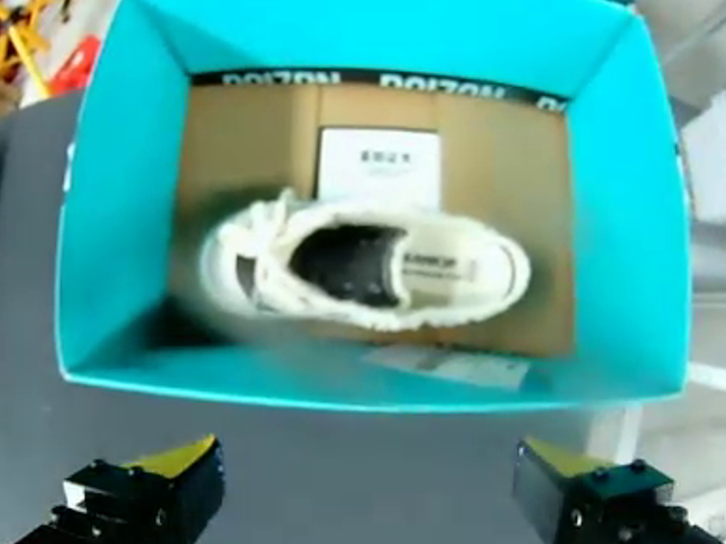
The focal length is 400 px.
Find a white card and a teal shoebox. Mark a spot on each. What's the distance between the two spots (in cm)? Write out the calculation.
White card: pixel (386, 166), depth ≈ 34.6 cm
Teal shoebox: pixel (187, 29), depth ≈ 25.0 cm
Gap across the image ≈ 20.1 cm
Depth gap = 34.6 − 25.0 = 9.6 cm
Straight-line distance = √(gap across the image² + depth gap²) = √(20.1² + 9.6²) = 22.3 cm
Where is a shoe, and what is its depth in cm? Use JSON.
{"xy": [358, 264], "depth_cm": 27.8}
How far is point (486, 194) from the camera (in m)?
0.34
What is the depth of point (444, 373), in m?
0.25
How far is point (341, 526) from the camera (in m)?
0.35
